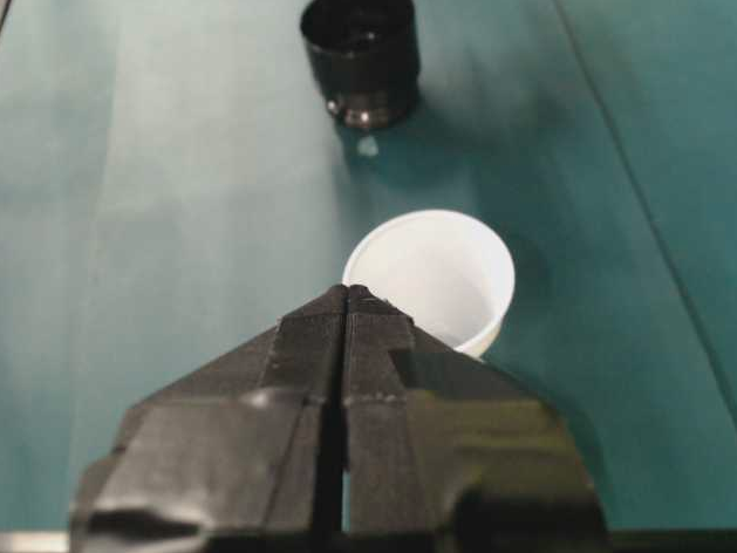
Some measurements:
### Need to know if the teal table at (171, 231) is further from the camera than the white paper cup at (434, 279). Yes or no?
Yes

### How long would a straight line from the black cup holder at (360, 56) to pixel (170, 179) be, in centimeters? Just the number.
16.0

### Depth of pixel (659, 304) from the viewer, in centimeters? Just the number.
38.3

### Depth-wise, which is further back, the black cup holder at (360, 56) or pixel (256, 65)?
pixel (256, 65)

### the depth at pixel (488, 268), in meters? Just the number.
0.348

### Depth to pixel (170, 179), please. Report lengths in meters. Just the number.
0.507

